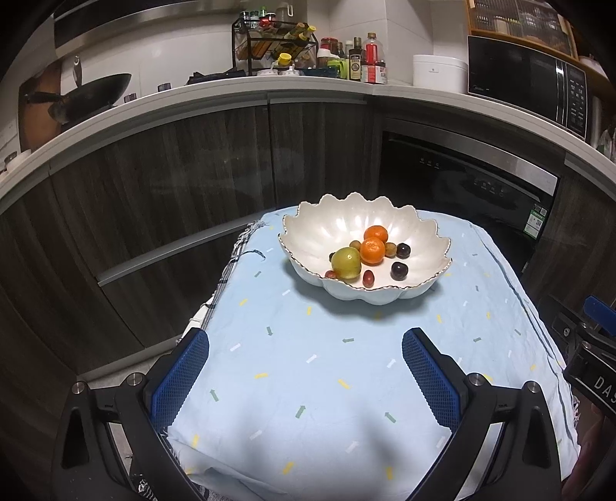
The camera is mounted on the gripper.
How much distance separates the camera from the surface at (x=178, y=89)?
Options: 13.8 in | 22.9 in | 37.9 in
13.8 in
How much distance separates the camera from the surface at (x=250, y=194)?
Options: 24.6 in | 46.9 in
24.6 in
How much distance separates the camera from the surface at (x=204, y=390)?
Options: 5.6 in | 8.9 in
8.9 in
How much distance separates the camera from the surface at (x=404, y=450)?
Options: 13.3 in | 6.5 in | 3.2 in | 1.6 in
6.5 in
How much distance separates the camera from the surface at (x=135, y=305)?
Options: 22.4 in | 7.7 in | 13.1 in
22.4 in
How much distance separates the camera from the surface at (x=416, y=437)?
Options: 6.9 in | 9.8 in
6.9 in
